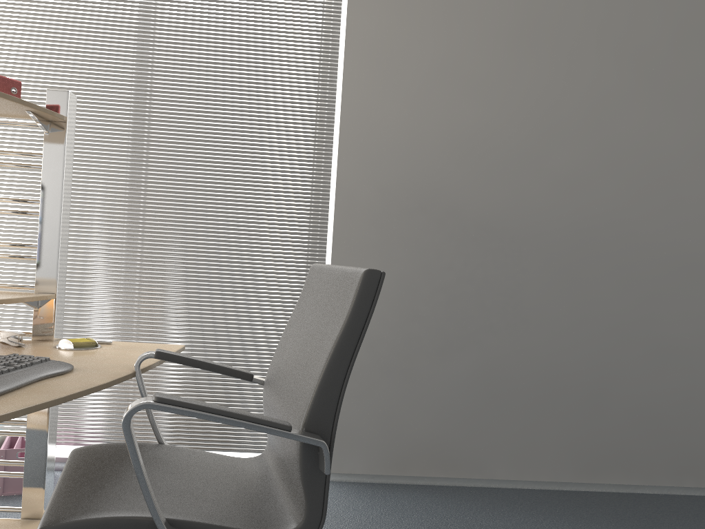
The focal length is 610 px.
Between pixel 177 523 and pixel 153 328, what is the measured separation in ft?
6.19

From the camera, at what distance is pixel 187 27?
2955 mm

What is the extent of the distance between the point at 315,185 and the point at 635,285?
1.67m

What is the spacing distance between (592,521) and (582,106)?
193cm

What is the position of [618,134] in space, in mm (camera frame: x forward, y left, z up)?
(3035, -1323, 645)

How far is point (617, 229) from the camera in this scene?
9.97 feet

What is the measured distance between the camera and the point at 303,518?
49.9 inches

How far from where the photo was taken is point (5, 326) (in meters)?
2.92

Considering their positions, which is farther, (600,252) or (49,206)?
(600,252)

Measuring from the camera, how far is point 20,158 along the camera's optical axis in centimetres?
291

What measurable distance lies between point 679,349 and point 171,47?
115 inches

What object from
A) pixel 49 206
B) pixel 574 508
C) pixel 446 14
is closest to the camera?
pixel 49 206

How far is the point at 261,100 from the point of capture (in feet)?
9.78

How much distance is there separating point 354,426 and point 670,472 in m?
1.61

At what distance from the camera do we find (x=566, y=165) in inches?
119

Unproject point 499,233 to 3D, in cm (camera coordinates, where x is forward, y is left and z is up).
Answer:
(300, -72, 15)

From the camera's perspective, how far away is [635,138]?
304cm

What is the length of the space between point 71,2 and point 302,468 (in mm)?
2669

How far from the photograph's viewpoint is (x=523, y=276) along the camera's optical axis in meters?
3.01

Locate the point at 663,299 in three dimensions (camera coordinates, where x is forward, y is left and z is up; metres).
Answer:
(3.06, -1.56, -0.18)

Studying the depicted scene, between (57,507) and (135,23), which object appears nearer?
(57,507)

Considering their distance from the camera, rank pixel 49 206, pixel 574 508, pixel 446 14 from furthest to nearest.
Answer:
pixel 446 14 → pixel 574 508 → pixel 49 206

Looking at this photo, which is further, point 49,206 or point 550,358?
point 550,358
